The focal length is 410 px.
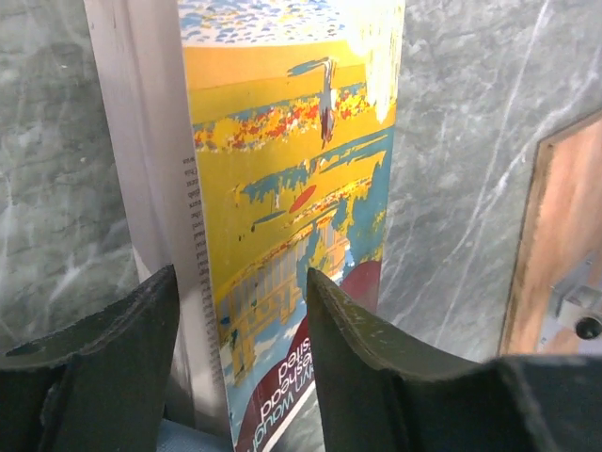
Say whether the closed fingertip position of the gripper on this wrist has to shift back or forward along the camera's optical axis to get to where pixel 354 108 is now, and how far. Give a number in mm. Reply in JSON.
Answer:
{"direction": "forward", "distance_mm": 26}

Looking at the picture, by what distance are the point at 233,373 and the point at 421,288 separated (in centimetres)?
20.3

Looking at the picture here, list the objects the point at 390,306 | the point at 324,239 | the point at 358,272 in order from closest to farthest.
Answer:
the point at 324,239
the point at 358,272
the point at 390,306

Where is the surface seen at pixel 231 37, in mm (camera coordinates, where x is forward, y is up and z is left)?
(120, 57, 21)

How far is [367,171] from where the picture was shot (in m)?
0.20

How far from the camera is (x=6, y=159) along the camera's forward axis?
0.12 metres

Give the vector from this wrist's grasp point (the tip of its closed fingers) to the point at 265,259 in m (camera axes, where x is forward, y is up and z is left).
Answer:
(0.006, 0.006, -0.007)

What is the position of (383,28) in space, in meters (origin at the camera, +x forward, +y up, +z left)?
(0.175, 0.083, -0.034)

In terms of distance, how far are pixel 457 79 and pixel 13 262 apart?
10.05 inches

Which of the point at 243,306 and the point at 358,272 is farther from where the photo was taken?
the point at 358,272

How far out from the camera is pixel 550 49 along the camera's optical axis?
1.044ft

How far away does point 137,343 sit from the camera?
0.09m

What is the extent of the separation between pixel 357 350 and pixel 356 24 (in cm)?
13.0

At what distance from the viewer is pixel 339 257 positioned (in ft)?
0.65

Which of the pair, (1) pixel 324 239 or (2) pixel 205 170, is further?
(1) pixel 324 239

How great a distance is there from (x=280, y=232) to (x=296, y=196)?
0.01 metres

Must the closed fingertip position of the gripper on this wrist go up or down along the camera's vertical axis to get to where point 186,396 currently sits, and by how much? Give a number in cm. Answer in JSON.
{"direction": "down", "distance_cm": 4.9}

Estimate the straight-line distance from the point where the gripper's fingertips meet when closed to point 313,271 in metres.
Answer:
0.03

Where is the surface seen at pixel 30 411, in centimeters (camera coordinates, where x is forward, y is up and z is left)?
(4.8, -2.4, 3.5)

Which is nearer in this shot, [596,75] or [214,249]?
[214,249]

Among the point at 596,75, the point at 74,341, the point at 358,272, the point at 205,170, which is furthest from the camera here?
the point at 596,75

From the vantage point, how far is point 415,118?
0.25 metres

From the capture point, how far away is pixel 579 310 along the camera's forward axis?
0.48m

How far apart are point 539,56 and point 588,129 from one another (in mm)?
112

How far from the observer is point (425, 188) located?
0.907 ft

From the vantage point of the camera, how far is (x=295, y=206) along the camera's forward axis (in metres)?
0.16

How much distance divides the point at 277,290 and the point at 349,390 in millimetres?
91
